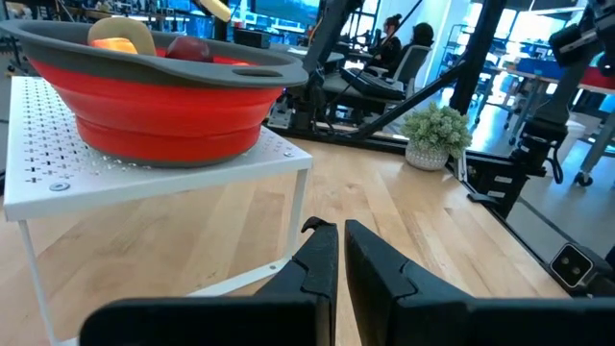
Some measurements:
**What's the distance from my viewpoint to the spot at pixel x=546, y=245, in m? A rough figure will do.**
2.14 m

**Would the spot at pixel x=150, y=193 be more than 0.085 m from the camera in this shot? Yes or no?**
yes

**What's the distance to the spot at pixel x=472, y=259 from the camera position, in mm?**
420 mm

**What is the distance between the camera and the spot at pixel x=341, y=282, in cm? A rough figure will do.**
34 cm

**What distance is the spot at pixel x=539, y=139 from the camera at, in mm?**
771 mm

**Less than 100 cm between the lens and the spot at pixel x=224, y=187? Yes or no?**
yes

